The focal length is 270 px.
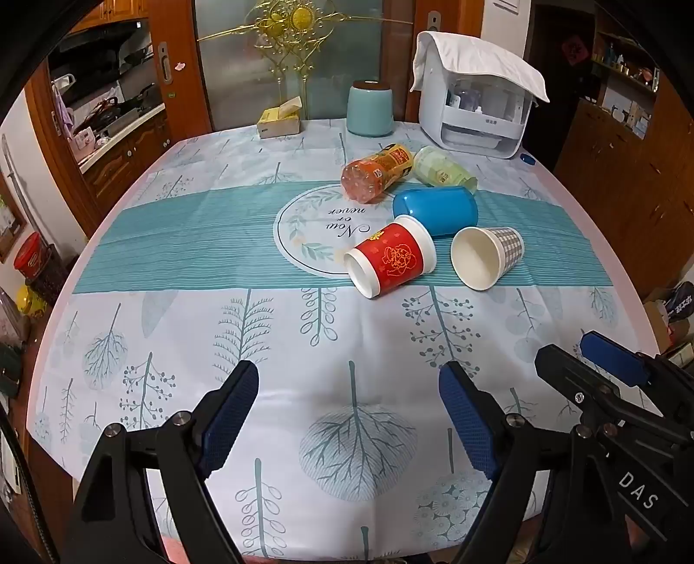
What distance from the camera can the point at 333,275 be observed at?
303mm

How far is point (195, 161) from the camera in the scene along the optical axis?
506mm

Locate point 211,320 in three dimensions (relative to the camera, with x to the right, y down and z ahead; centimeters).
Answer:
(-14.6, 2.8, 26.6)

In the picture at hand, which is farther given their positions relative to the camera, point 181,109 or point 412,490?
point 181,109

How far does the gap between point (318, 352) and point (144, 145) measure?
1.823m

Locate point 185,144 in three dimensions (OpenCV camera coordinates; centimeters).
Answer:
(-47.0, -44.2, 59.2)

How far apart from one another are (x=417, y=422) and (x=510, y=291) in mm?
206

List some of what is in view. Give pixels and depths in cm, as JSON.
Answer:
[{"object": "grey checked paper cup", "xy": [486, 256], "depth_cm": 27.3}, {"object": "red paper cup", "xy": [390, 260], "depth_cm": 24.9}, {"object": "white appliance", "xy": [475, 113], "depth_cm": 42.9}, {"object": "blue plastic cup", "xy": [436, 211], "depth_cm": 30.5}, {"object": "teal jar", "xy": [368, 109], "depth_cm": 49.2}, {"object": "orange bottle", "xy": [375, 172], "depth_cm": 34.4}]

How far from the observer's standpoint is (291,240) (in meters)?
0.337

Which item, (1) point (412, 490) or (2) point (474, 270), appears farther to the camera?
(2) point (474, 270)

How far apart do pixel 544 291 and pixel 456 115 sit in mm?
408

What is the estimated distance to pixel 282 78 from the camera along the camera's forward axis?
0.560 m

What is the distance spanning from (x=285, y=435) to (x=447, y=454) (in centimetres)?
14.1

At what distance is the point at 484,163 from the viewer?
20.06 inches

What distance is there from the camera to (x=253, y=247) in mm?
331

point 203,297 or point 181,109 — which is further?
point 181,109

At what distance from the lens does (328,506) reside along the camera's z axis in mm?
165

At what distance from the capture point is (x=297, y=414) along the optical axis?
213 mm
